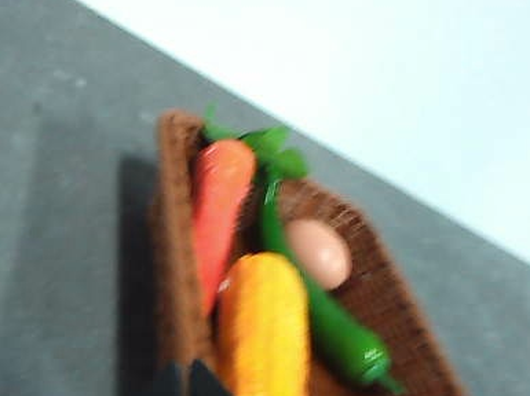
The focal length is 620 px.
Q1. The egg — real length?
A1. 0.057 m

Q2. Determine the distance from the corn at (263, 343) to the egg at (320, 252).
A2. 0.164 m

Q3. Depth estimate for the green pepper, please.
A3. 0.388 m

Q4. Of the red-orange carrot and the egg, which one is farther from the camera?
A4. the egg

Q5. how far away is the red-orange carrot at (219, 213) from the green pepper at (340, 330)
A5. 0.104 m

